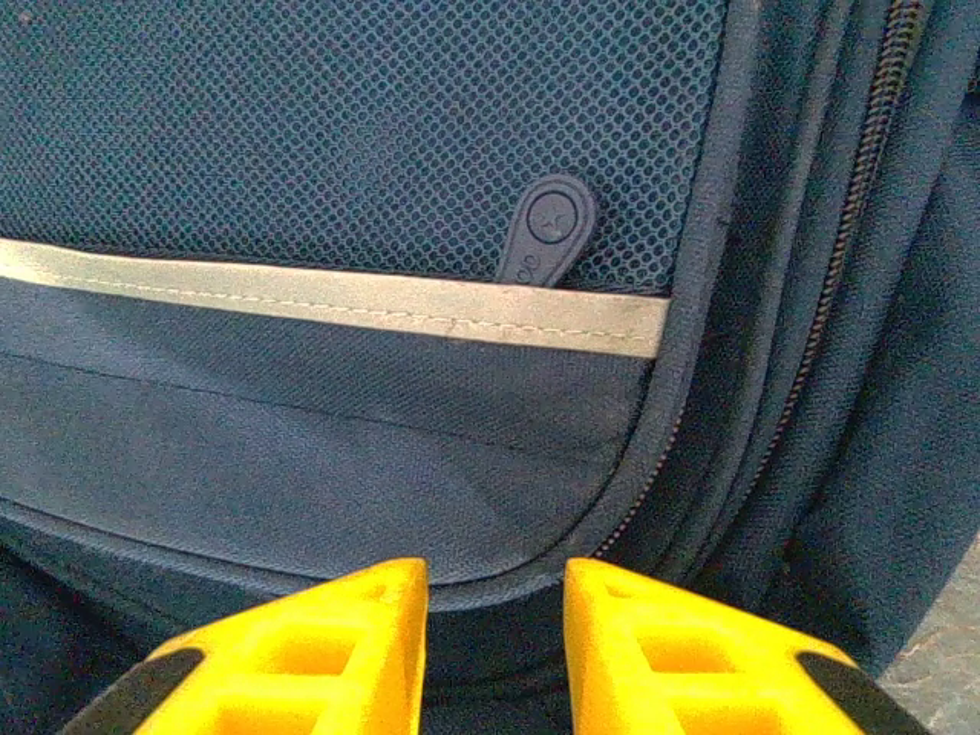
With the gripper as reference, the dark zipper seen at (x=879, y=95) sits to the right.
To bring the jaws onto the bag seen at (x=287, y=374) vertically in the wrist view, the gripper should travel 2.1 cm up.
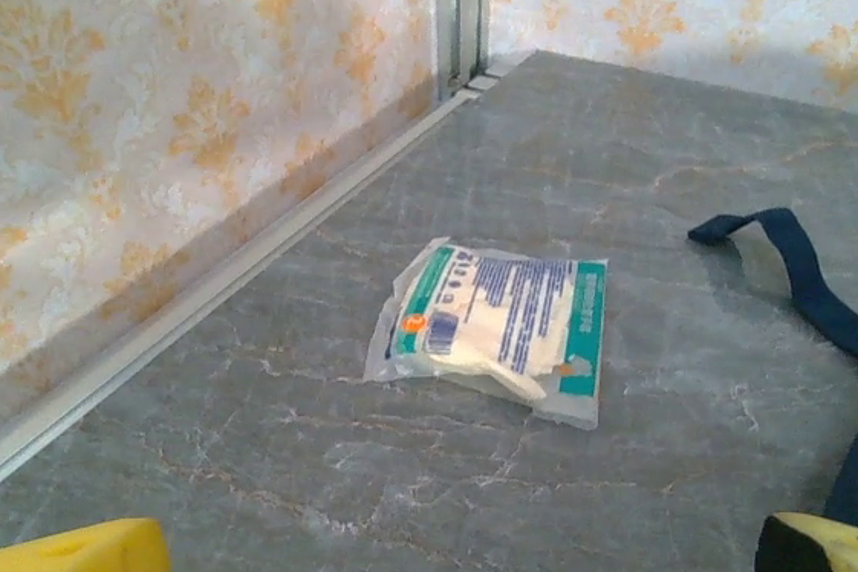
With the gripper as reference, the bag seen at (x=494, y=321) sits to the right.
